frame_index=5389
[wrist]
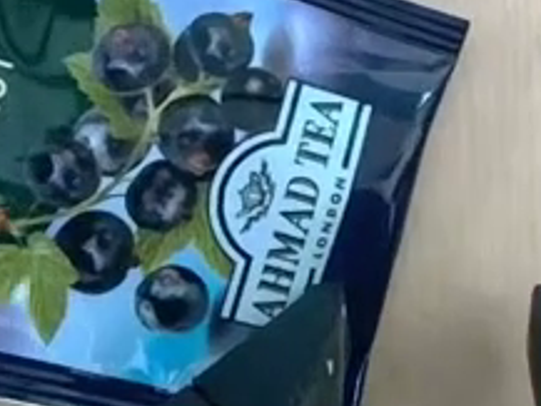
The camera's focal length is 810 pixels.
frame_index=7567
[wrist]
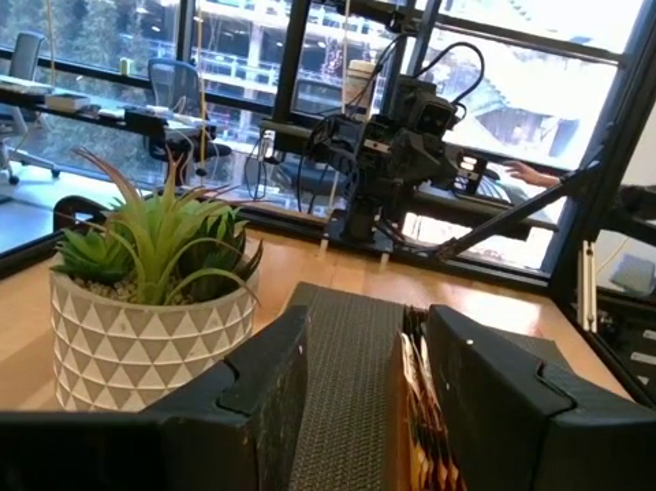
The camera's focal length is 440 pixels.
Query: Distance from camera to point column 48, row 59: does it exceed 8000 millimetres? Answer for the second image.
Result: nope
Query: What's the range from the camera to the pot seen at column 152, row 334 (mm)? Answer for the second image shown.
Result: 264 millimetres from the camera.
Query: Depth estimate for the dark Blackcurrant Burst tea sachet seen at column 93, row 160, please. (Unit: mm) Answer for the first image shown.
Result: Around 101 millimetres.
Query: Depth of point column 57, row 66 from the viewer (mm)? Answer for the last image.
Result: Its depth is about 3390 millimetres.
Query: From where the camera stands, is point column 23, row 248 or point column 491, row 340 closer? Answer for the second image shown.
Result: It looks like point column 491, row 340 is nearer.
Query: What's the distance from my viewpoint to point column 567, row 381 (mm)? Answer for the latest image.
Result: Maybe 67 millimetres.
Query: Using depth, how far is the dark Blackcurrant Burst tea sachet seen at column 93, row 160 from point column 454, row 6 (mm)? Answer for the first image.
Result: Looks like 54 millimetres.
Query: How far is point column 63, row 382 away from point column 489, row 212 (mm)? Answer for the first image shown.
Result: Straight line: 58 millimetres.
